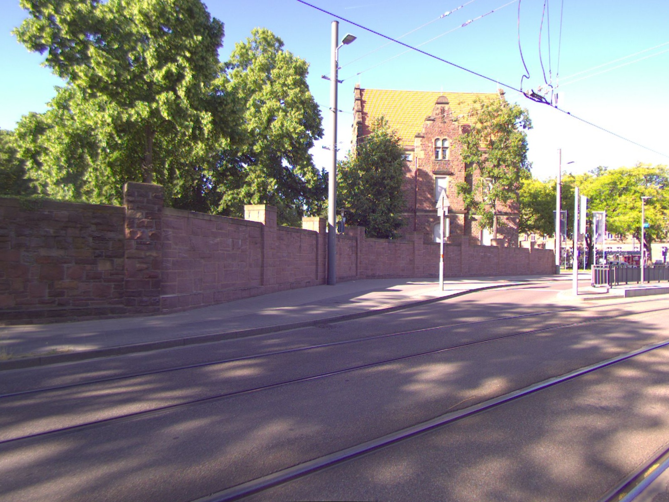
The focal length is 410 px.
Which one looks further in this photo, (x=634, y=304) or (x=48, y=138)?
(x=48, y=138)

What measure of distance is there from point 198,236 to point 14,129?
1196 cm

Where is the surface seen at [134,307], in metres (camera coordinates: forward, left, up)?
(8.87, 4.30, -1.17)

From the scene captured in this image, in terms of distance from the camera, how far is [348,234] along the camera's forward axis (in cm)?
2036

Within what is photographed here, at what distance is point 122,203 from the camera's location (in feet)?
28.9

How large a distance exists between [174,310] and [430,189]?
37552 mm

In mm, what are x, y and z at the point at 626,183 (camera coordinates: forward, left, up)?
(49093, -34881, 7753)

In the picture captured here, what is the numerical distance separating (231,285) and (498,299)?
8.62m

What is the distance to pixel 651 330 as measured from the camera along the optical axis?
8502 millimetres

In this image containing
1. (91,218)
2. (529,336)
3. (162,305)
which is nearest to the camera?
(529,336)

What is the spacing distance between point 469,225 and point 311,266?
32.1 meters

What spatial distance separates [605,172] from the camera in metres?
51.8

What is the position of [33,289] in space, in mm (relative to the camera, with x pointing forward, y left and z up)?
(7956, 5817, -717)

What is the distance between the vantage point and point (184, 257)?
32.1 feet

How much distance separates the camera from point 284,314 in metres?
9.22

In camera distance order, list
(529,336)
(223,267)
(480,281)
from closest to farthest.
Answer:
(529,336) < (223,267) < (480,281)

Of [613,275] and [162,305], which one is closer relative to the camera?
[162,305]

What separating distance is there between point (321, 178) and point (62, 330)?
93.7 feet

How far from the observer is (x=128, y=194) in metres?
8.75

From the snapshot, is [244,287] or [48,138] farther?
[48,138]

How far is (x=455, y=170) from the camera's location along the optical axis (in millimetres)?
43524

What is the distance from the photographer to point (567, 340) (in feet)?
24.3

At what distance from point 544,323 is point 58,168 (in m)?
16.0
